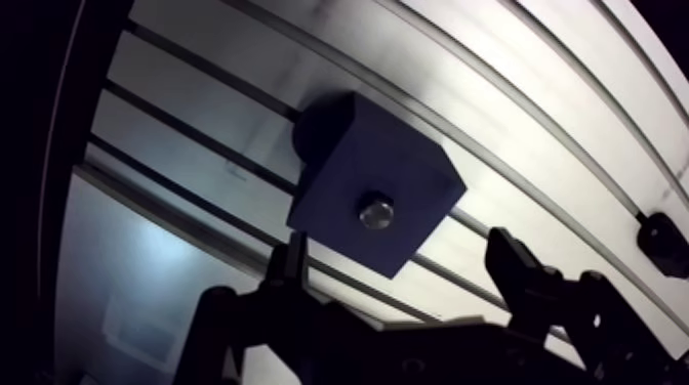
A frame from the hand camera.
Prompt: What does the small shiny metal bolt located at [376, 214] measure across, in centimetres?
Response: about 1.8 cm

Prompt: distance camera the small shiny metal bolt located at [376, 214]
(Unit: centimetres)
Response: about 20.9 cm

